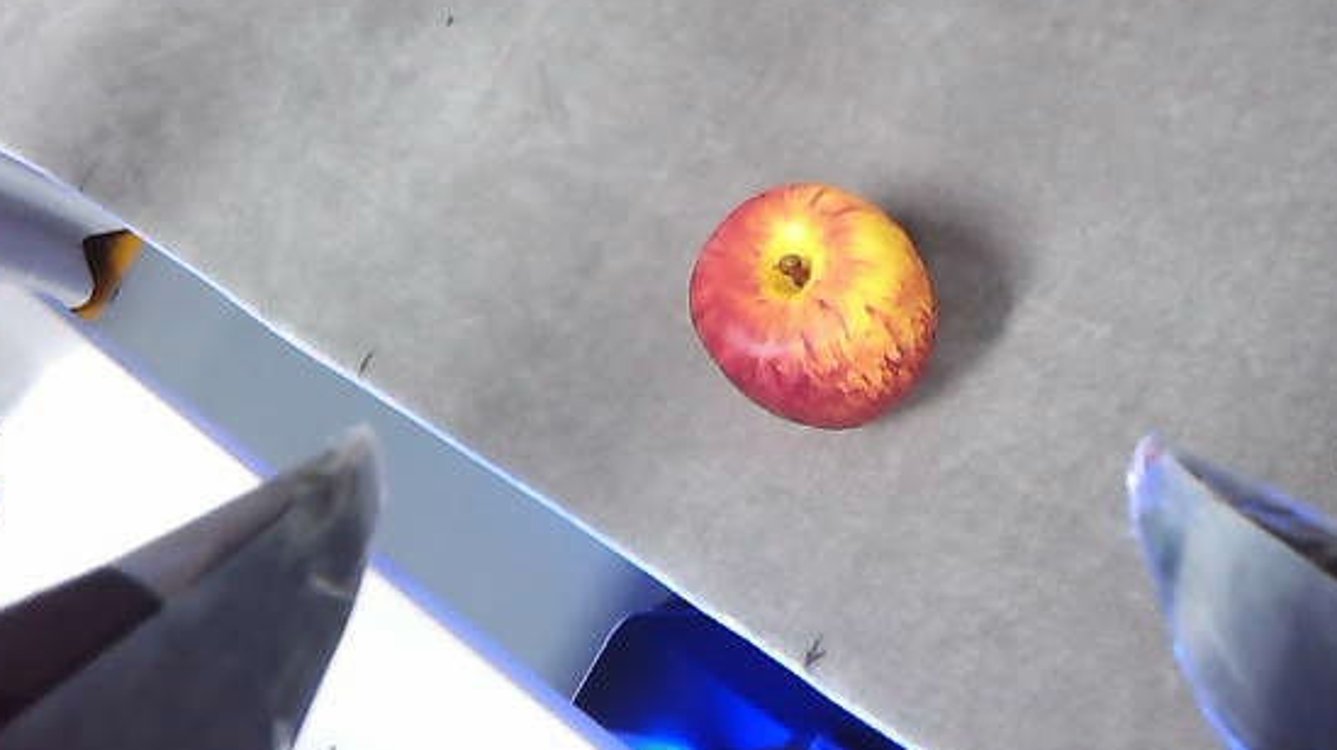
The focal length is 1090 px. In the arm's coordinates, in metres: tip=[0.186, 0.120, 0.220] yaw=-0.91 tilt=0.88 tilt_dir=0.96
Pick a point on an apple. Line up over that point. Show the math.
Apple: pixel (812, 295)
Spot straight below the gripper: (1004, 660)
Gap right in the image ≈ -0.038 m
Gap up in the image ≈ 0.091 m
Image right, in the arm's axes = (cos(yaw), sin(yaw)) = (cos(-0.91), sin(-0.91)) = (0.614, -0.790)
Image up, in the arm's axes = (-sin(yaw), cos(yaw)) = (0.790, 0.614)
Move = gap right * image right + gap up * image up = -0.038 * (0.614, -0.790) + 0.091 * (0.790, 0.614) = (0.049, 0.086) m
New position = tip + move = (0.186, 0.120) + (0.049, 0.086) = (0.235, 0.206) m
Distance to move = sqrt(0.049^2 + 0.086^2) = 0.099 m
Lined up already (within 0.02 m)? 0.099 >= 0.02, so no
